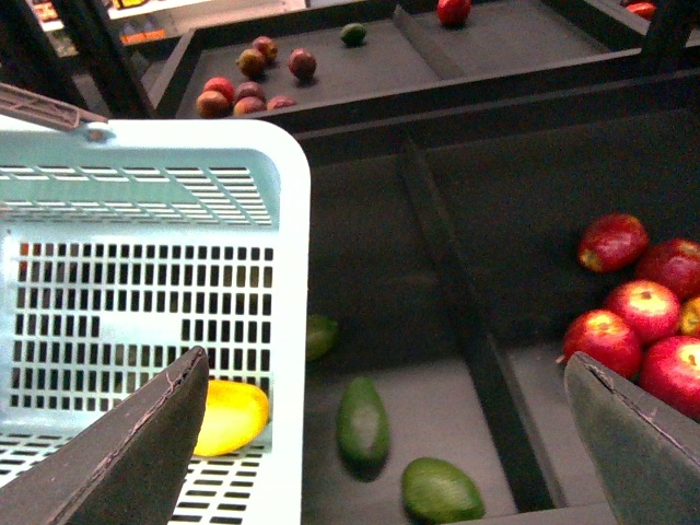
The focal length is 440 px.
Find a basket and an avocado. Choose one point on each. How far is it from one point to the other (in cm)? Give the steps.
Basket: pixel (154, 243), depth ~ 44.7 cm
Avocado: pixel (363, 421), depth ~ 46.9 cm
Difference across the image ~ 28.8 cm
Depth difference = 46.9 - 44.7 = 2.2 cm
Straight-line distance = sqrt(difference across the image**2 + depth difference**2) = sqrt(28.8**2 + 2.2**2) = 28.9 cm
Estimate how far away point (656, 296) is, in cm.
50.3
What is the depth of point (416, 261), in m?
0.659
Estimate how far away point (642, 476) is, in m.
0.077
